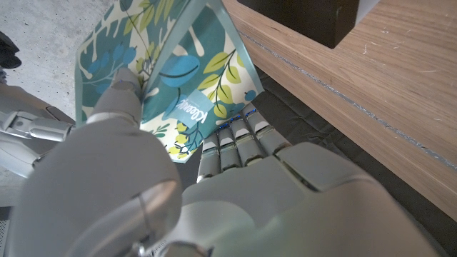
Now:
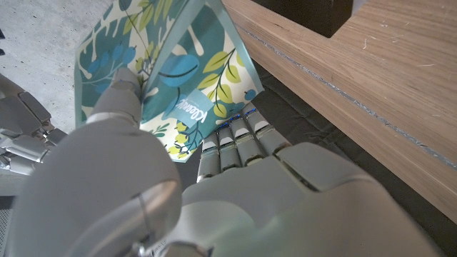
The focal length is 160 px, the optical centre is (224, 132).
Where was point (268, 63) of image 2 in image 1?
[265, 65]
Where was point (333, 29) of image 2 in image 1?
[336, 41]
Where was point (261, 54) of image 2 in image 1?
[258, 56]
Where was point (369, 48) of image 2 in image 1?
[369, 54]
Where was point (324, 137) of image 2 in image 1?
[323, 138]
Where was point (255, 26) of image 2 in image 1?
[252, 29]
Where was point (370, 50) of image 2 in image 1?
[370, 55]
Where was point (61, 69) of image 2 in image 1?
[55, 76]
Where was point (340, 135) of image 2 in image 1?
[340, 135]
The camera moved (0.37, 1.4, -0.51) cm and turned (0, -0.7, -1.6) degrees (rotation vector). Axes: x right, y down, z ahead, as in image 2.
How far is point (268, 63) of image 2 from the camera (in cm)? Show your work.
Same point in image 1: (265, 65)
Lens distortion: small, but non-square pixels can throw off triangulation
Depth by eye ≈ 69.9 cm
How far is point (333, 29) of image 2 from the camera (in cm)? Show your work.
Same point in image 1: (336, 41)
Lens distortion: small, but non-square pixels can throw off triangulation
Depth by eye ≈ 13.9 cm
